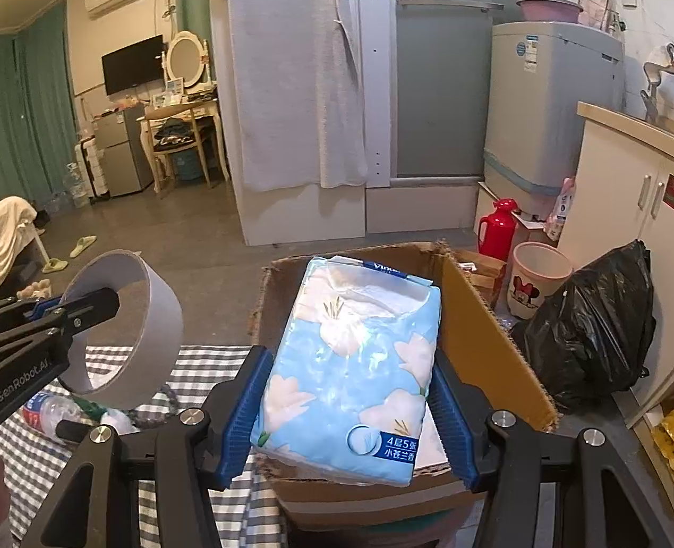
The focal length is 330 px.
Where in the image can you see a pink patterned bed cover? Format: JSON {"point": null}
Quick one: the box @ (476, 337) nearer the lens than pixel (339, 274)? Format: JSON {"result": false}
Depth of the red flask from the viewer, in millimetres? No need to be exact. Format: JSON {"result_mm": 1132}
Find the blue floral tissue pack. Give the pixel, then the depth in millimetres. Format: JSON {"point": [354, 369], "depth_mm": 99}
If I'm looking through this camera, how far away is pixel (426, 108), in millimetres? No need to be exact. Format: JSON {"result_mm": 1318}
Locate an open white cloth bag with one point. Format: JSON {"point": null}
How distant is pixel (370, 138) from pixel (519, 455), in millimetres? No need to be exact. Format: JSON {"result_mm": 1488}
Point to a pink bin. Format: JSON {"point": [535, 279]}
